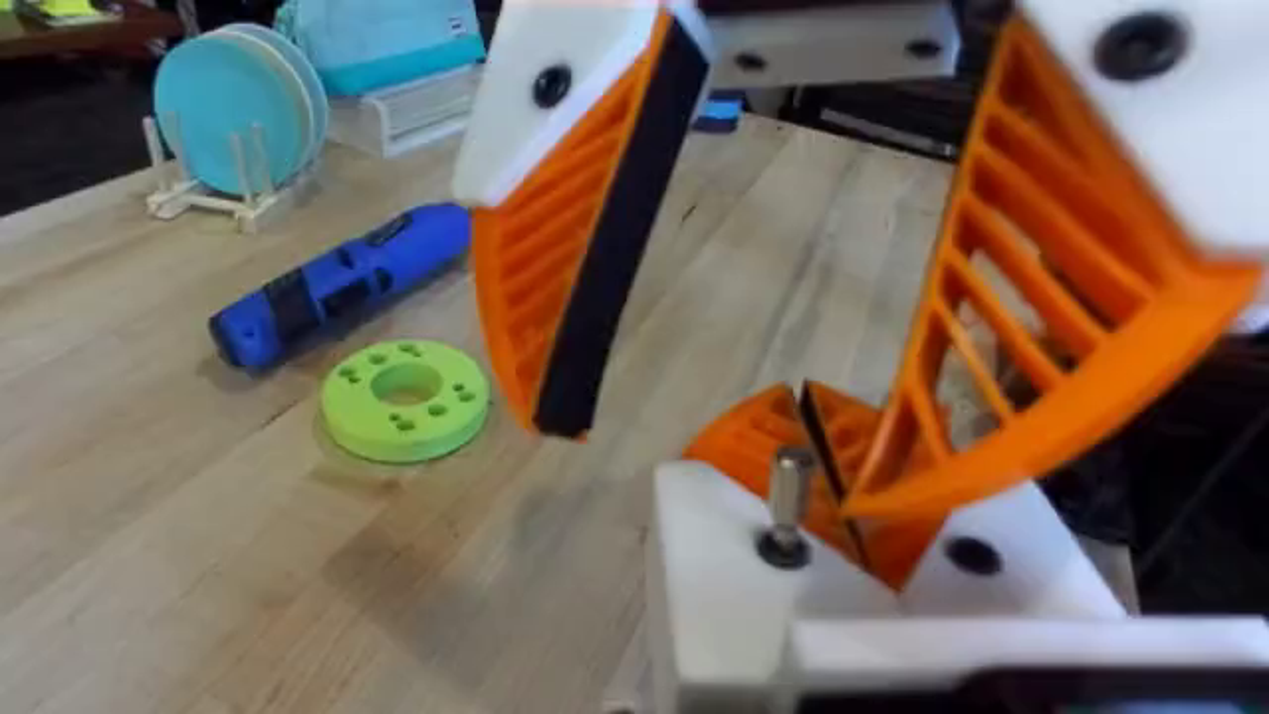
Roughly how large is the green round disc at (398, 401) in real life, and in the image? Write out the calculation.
True size ≈ 8.7 cm
Edges: (322, 401), (488, 401)
Size in the image = 488 - 322 = 166 px
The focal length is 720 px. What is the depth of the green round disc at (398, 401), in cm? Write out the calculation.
Distance from the camera = focal length × true size / size in the image = 720 × 8.7 / 166 = 37.7 cm
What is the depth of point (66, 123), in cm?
268.4
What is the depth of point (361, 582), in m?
0.32
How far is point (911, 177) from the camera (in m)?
0.82
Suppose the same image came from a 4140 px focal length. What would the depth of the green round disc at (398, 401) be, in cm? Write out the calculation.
Distance from the camera = focal length × true size / size in the image = 4140 × 8.7 / 166 = 217.0 cm
